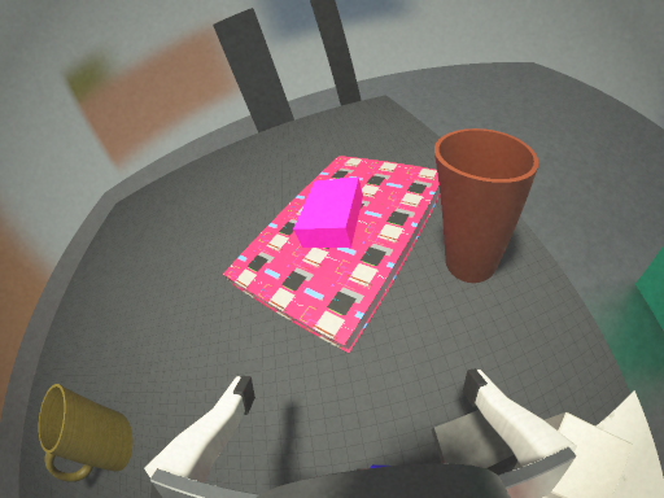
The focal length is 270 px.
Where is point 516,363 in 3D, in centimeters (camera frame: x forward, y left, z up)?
(14.9, -13.0, -8.1)

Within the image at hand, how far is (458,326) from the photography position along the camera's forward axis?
18.3cm

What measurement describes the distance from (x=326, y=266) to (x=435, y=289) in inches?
3.69

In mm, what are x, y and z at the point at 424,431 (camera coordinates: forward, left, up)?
(141, -60, -117)

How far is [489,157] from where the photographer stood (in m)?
0.169

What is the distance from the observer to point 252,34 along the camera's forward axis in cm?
160.5

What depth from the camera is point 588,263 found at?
2.966ft

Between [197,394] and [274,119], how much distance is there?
7.813 feet

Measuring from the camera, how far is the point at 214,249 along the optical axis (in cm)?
32.2

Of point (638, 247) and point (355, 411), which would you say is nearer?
point (355, 411)

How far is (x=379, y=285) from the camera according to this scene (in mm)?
206

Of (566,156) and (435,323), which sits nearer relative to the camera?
(435,323)

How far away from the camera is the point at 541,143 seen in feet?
5.242

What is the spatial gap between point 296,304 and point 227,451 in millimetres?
134

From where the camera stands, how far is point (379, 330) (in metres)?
0.200

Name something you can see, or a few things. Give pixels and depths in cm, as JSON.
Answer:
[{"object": "block", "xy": [470, 441], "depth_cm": 11.1}, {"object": "book", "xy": [340, 272], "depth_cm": 22.4}, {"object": "cup", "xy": [481, 200], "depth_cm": 13.5}, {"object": "mug", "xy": [92, 423], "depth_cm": 13.5}]

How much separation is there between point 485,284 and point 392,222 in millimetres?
102

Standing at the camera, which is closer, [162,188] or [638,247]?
[162,188]
